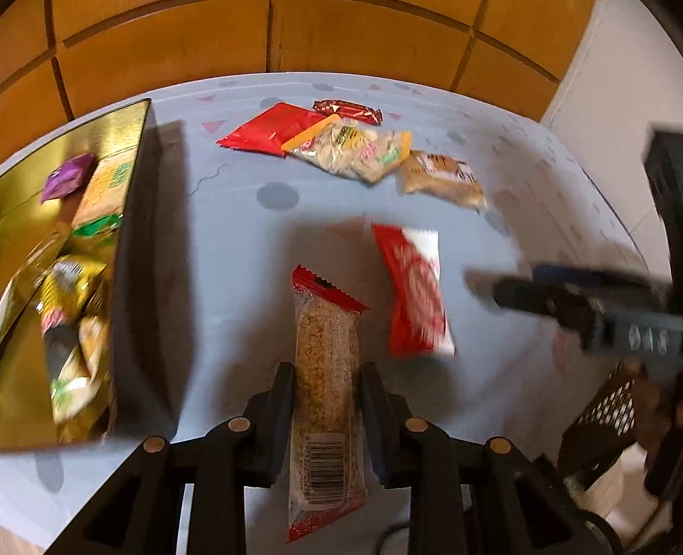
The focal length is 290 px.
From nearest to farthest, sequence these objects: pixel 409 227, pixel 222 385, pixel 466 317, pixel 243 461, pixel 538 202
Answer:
pixel 243 461
pixel 222 385
pixel 466 317
pixel 409 227
pixel 538 202

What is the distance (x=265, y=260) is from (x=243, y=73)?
41.0cm

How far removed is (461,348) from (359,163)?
14.8cm

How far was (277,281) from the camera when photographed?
16.0 centimetres

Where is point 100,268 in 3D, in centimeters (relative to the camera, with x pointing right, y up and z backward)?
(-13.5, 0.8, -11.8)

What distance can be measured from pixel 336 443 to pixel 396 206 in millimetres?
177

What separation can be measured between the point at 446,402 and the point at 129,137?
341 mm

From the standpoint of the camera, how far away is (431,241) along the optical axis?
183mm

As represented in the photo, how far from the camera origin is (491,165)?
31.4 centimetres

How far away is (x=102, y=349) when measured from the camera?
3.59 inches

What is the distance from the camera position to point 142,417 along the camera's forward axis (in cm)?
7.8

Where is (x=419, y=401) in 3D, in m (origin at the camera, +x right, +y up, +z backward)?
(0.042, -0.065, -0.137)

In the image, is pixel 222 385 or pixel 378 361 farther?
pixel 378 361

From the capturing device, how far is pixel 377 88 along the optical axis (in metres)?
0.381

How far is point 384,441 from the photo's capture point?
71mm

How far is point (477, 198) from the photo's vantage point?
0.227 m

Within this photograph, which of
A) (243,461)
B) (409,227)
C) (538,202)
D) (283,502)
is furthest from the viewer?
(538,202)

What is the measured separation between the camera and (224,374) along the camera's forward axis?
12.6 cm

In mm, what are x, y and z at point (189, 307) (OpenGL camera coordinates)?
(-84, -16, -141)

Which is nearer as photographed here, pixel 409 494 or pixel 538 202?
pixel 409 494

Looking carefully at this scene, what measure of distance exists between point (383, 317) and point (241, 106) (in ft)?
0.941

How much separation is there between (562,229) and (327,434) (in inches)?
14.30

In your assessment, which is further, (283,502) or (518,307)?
(518,307)
